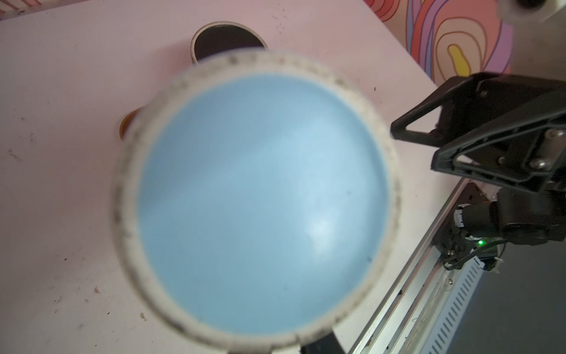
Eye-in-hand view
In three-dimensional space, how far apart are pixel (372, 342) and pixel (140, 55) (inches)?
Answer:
My estimate is 23.2 inches.
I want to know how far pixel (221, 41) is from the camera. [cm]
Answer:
Depth: 25.8 centimeters.
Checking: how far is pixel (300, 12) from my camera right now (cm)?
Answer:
Maybe 48.1 centimeters.
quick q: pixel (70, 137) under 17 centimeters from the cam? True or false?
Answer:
false
